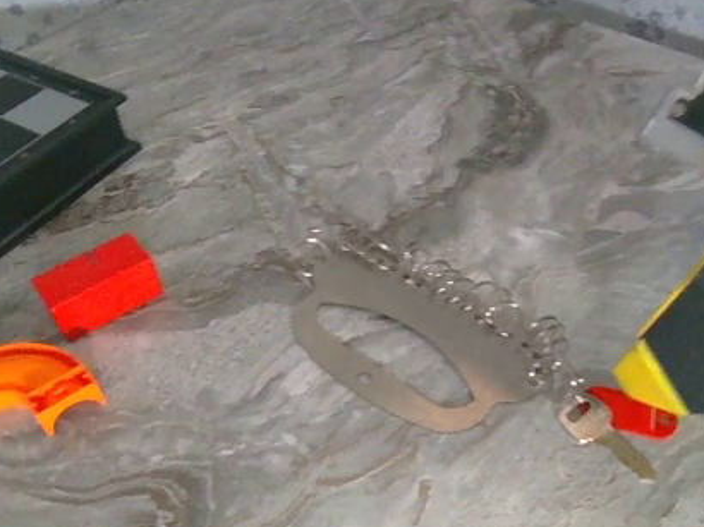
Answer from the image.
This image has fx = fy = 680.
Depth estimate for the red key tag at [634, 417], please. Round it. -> approximately 34 centimetres
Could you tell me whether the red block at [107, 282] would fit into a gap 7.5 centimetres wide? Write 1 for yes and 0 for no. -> 1
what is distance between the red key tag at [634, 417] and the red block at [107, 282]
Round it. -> approximately 28 centimetres
